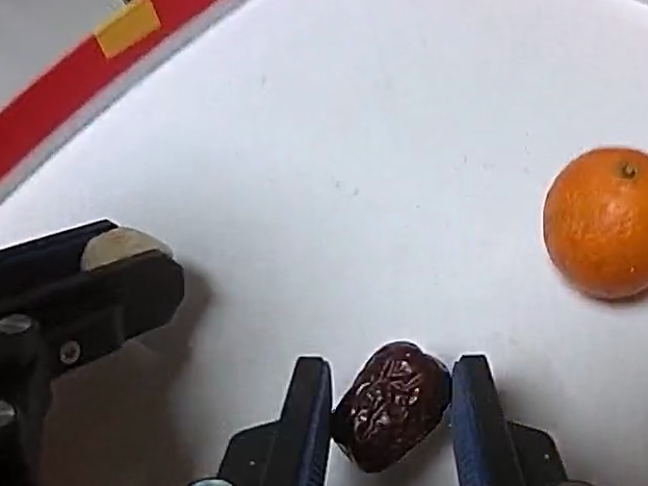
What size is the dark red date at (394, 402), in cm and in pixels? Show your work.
True span ≈ 2.5 cm
Edge pixels: (346, 455), (434, 358)
Span in the image = sqrt((434 - 346)^2 + (455 - 358)^2) = 131 px
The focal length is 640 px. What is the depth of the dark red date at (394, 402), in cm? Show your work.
Distance = focal length * true span / span in the image = 640 * 2.5 / 131 = 12.2 cm
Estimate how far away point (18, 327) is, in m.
0.103
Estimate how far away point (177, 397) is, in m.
0.149
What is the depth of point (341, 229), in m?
0.169
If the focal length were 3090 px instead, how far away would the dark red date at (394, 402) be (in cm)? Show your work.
Distance = focal length * true span / span in the image = 3090 * 2.5 / 131 = 59.0 cm
